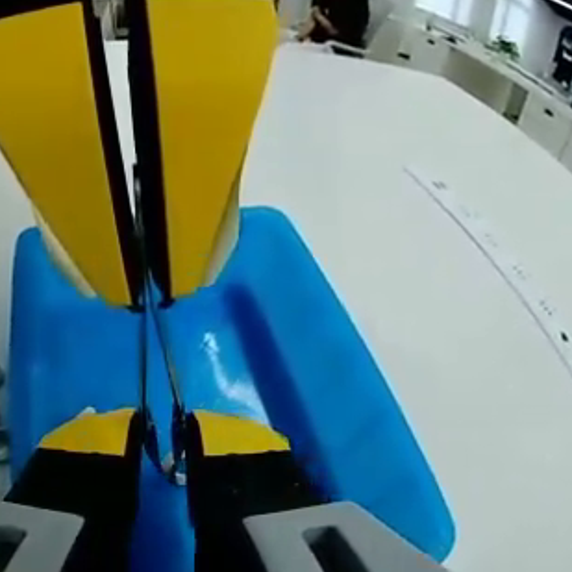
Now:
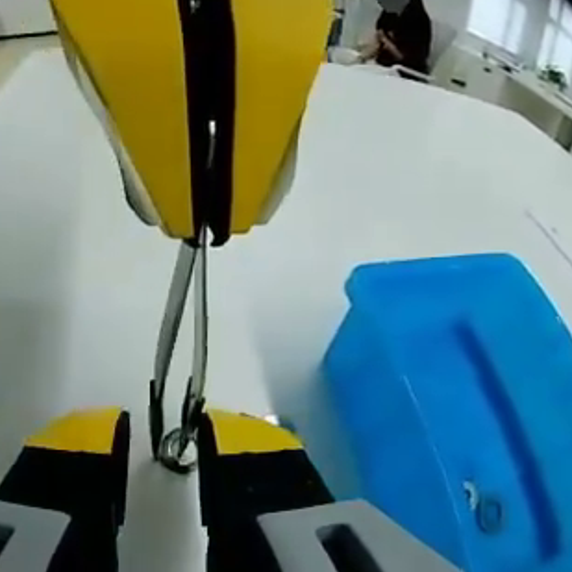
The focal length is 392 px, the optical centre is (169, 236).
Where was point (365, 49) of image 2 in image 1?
[301, 27]
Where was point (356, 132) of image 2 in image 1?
hidden
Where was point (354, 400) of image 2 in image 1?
[42, 351]
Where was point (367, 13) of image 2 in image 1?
out of view
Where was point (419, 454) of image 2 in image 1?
[25, 397]
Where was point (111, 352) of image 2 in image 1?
out of view
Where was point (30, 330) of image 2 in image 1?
out of view
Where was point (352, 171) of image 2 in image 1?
hidden
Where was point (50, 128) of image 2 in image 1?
out of view
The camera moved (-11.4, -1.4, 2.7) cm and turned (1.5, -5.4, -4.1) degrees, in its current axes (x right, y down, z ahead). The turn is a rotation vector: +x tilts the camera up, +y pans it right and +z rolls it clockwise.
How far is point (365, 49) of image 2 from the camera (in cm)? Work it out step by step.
In image 1: (301, 27)
Lens distortion: too large to triangulate
Estimated depth ≈ 191.2 cm
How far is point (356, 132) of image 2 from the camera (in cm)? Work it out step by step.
In image 1: hidden, so can't triangulate
Estimated depth ≈ 37.7 cm
